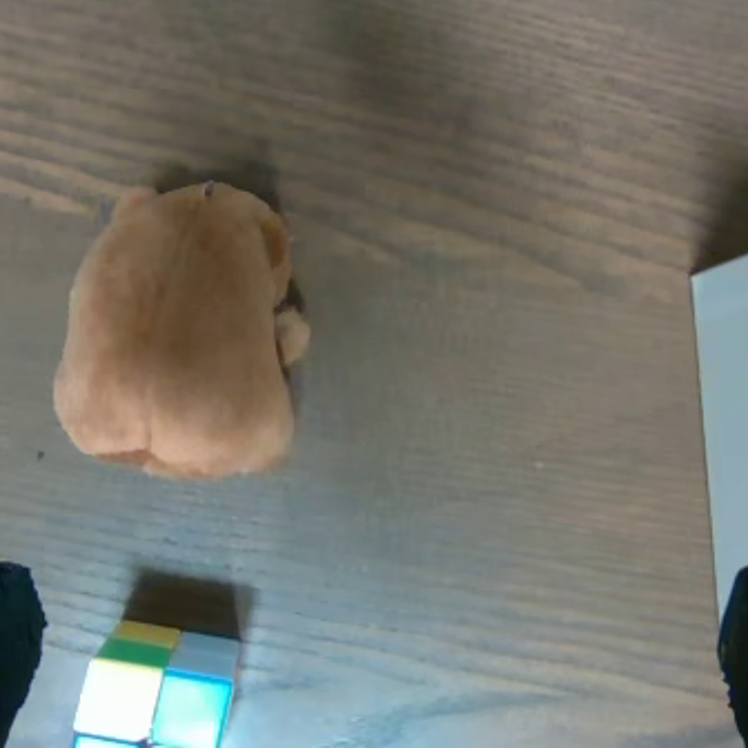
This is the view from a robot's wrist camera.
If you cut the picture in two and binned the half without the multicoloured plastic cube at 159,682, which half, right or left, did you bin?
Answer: Right
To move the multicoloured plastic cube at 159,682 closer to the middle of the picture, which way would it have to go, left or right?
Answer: Right
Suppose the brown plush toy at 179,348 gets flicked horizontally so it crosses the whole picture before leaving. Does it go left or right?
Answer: Right
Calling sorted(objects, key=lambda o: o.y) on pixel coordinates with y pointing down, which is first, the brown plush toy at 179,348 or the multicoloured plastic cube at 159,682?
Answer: The brown plush toy
